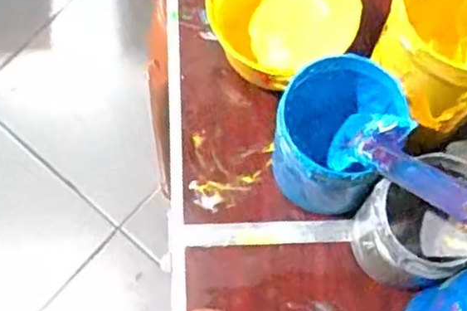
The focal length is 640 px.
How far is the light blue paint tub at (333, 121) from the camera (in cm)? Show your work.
Edge pixels: (378, 67), (287, 200)
Actual size: about 12.0 cm
Apparent size = sqrt((378 - 287)^2 + (200 - 67)^2) = 161 px
Depth = focal length * actual size / apparent size = 640 * 12.0 / 161 = 47.7 cm
